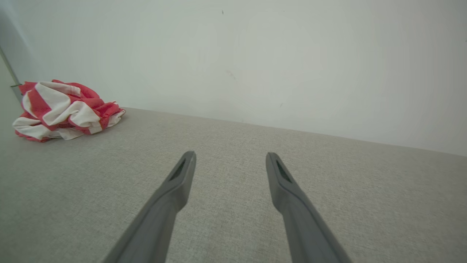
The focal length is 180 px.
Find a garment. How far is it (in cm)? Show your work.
Position in the image: (62, 110)
Endpoints: (66, 82), (70, 139)
Span in pixels = √((70 − 66)² + (139 − 82)²) = 57 px
Real span ≈ 10.5 cm
Depth = focal length × real span / span in pixels = 180 × 10.5 / 57 = 33.2 cm
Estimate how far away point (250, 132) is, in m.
0.349
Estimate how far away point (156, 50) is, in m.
0.573
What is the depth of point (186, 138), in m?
0.328
